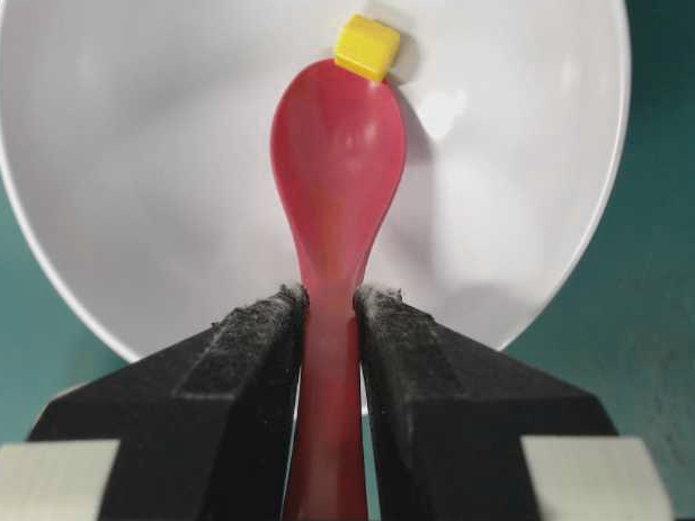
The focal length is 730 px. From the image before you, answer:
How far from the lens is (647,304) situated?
224 millimetres

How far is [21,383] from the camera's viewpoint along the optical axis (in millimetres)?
279

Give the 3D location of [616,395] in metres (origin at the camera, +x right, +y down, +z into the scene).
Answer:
(0.085, 0.043, 0.230)

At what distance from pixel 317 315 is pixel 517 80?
83 mm

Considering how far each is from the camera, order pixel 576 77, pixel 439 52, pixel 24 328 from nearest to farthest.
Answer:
pixel 576 77, pixel 439 52, pixel 24 328

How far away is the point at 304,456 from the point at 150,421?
6.7 centimetres

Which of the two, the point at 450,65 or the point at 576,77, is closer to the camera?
the point at 576,77

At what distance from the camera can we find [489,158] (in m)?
0.20

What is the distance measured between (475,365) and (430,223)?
11.1 cm

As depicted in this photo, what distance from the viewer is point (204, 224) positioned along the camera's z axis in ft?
0.70

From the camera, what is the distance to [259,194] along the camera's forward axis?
0.722 feet

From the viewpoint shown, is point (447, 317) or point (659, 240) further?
point (659, 240)

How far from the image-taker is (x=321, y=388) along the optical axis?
0.15 metres

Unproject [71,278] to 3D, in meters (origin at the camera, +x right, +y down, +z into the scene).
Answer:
(-0.069, 0.004, 0.182)

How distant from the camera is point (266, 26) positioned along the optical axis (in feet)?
0.70

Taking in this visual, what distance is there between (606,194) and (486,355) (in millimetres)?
69

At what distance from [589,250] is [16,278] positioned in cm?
20.2

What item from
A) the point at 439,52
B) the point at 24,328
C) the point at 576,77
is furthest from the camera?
the point at 24,328

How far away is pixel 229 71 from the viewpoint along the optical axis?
216 millimetres

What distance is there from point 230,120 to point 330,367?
0.10 m

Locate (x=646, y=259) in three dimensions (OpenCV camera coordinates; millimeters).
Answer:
(91, 0, 223)

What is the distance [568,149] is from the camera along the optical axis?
0.571ft
